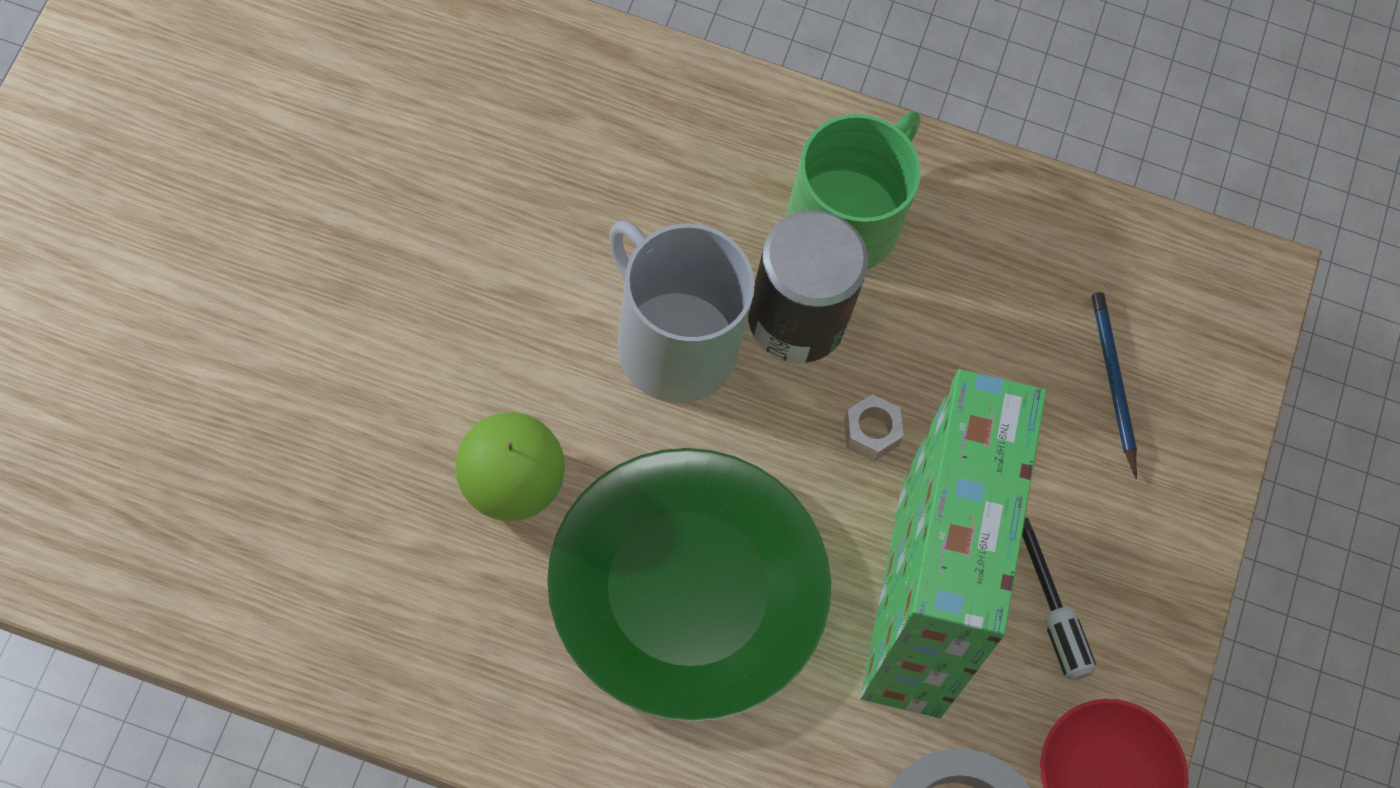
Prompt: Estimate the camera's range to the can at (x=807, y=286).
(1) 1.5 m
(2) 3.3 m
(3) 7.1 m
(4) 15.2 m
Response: (1)

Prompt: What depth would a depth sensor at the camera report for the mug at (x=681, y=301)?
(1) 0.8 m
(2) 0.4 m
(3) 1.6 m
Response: (3)

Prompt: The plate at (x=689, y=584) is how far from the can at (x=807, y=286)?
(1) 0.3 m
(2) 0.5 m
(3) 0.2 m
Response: (3)

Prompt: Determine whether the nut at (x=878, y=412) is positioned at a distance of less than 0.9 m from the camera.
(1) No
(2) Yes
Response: (1)

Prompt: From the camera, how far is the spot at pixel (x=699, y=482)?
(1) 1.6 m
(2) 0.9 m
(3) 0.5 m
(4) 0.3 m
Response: (1)

